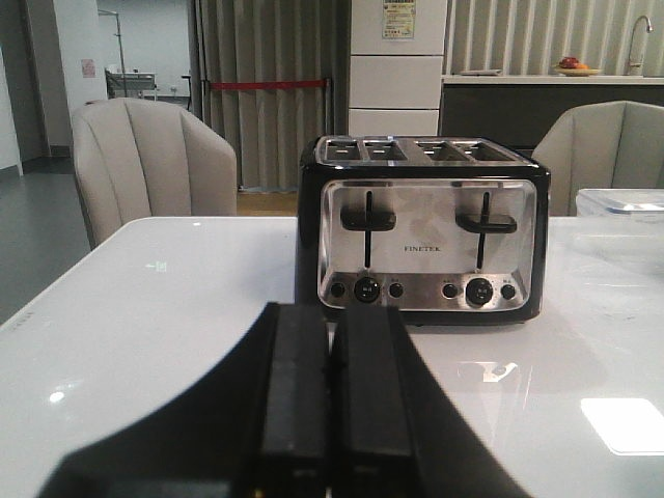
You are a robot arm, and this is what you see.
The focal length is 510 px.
Question: Next, the distance between the toaster @ [421, 240] and the surface at [468, 224]. (in cm) Leave out the unit.
Answer: 4.8

Question: The toaster @ [421, 240] — depth in cm? Leave out the unit.
Answer: 51.2

Question: At what distance from the camera does the surface at [518, 335] appear in cm? Leave out the unit.
Answer: 53.2

Question: How far is the surface at [356, 139] from where the picture was taken in cm? Leave out the unit.
Answer: 68.1

Question: So how far away from us is the surface at [325, 183] in this picture in cm? Leave out the unit.
Answer: 49.4

